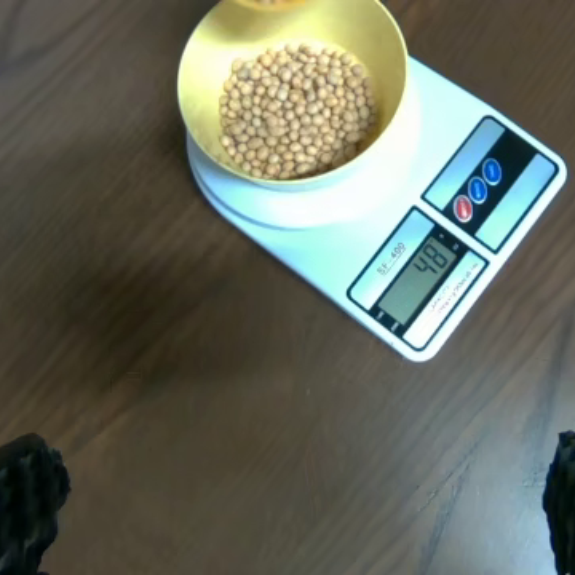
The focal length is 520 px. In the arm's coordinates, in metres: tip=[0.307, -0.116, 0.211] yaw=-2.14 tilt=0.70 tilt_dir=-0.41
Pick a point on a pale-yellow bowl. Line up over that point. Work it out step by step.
Pale-yellow bowl: at (348, 24)
Going straight down, the gripper lands at: (352, 432)
Offset right in the image ~ 0.003 m
Offset up in the image ~ 0.220 m
Image right, in the arm's axes = (cos(yaw), sin(yaw)) = (cos(-2.14), sin(-2.14)) = (-0.539, -0.842)
Image up, in the arm's axes = (-sin(yaw), cos(yaw)) = (0.842, -0.539)
Move = offset right * image right + offset up * image up = 0.003 * (-0.539, -0.842) + 0.220 * (0.842, -0.539) = (0.184, -0.121) m
New position = tip + move = (0.307, -0.116) + (0.184, -0.121) = (0.491, -0.237) m
Distance to move = sqrt(0.184**2 + (-0.121)**2) = 0.220 m
Already lined up (within 0.02 m)? 0.220 >= 0.02, so no
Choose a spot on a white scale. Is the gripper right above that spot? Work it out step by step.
White scale: at (398, 238)
Going straight down, the gripper lands at: (352, 432)
Offset right in the image ~ 0.029 m
Offset up in the image ~ 0.110 m
Image right, in the arm's axes = (cos(yaw), sin(yaw)) = (cos(-2.14), sin(-2.14)) = (-0.539, -0.842)
Image up, in the arm's axes = (-sin(yaw), cos(yaw)) = (0.842, -0.539)
Move = offset right * image right + offset up * image up = 0.029 * (-0.539, -0.842) + 0.110 * (0.842, -0.539) = (0.077, -0.084) m
New position = tip + move = (0.307, -0.116) + (0.077, -0.084) = (0.384, -0.200) m
Distance to move = sqrt(0.077**2 + (-0.084)**2) = 0.114 m
Lined up (within 0.02 m)? 0.114 >= 0.02, so no
